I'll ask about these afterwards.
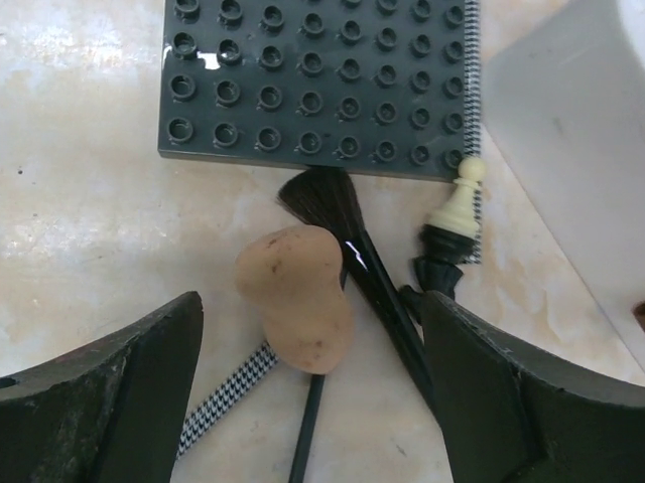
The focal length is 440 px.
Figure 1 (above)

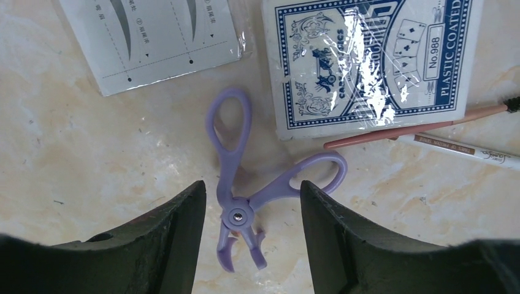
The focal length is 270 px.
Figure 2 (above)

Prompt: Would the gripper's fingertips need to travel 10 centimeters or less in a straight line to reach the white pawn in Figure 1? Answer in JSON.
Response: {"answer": true}

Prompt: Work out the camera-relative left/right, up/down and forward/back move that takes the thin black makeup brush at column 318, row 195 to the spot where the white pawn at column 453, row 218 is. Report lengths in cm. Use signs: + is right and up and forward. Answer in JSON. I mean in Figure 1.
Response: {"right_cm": 5.4, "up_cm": -0.9, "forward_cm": 0.5}

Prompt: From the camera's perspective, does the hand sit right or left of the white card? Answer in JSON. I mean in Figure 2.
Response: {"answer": "right"}

